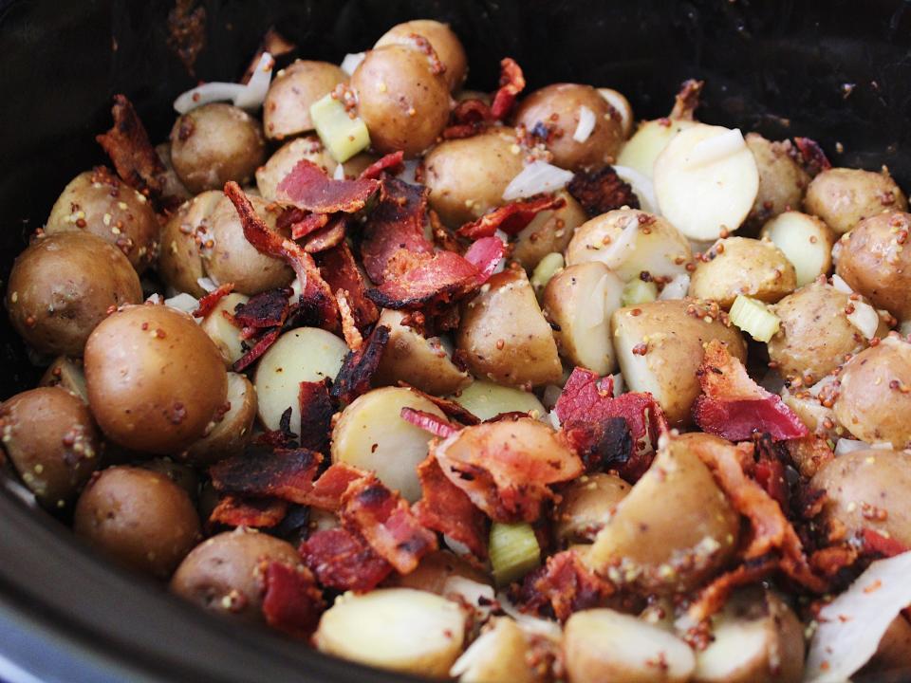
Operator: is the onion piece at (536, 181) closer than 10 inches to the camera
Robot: No
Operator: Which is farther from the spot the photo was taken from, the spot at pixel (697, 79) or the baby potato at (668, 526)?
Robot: The spot at pixel (697, 79)
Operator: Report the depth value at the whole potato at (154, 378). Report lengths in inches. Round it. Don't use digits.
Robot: Fifteen inches
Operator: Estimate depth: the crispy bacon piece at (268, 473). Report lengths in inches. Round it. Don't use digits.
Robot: Fifteen inches
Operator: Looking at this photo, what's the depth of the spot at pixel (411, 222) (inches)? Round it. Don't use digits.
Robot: Seventeen inches
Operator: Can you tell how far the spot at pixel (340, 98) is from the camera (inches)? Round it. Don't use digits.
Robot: Eighteen inches
